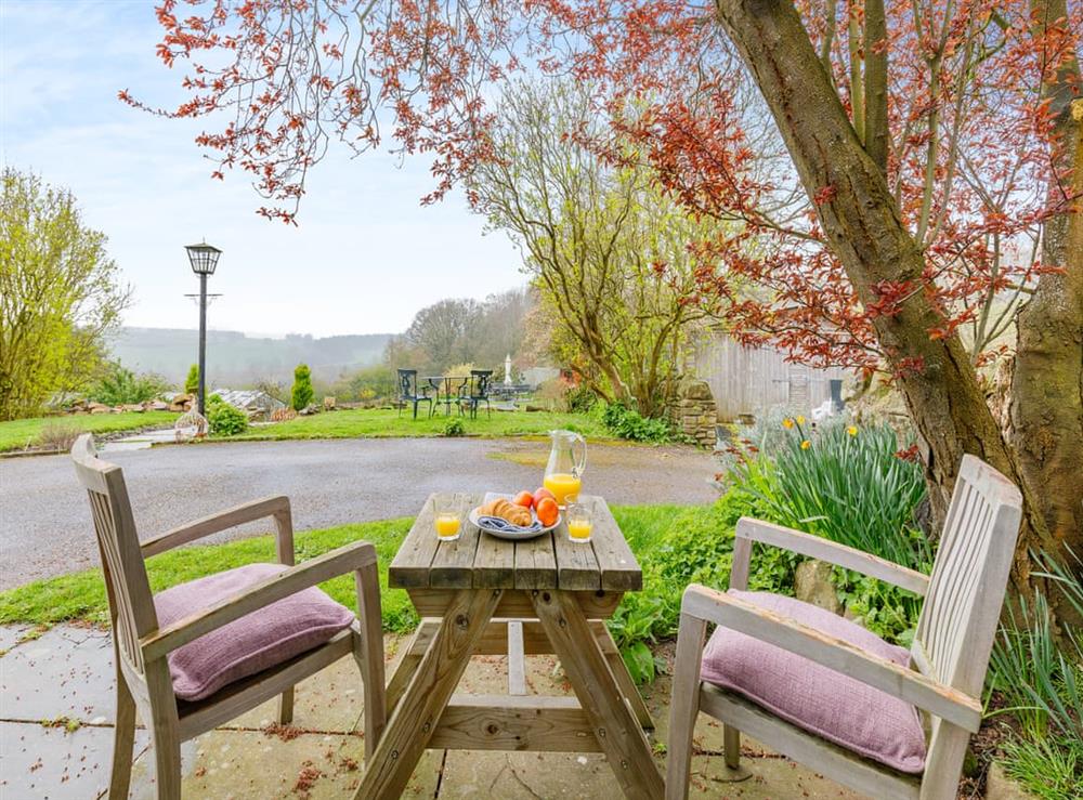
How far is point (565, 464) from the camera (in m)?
1.678
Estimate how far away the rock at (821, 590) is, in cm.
206.3
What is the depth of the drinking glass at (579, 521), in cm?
139.1
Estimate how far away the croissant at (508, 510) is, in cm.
146.5
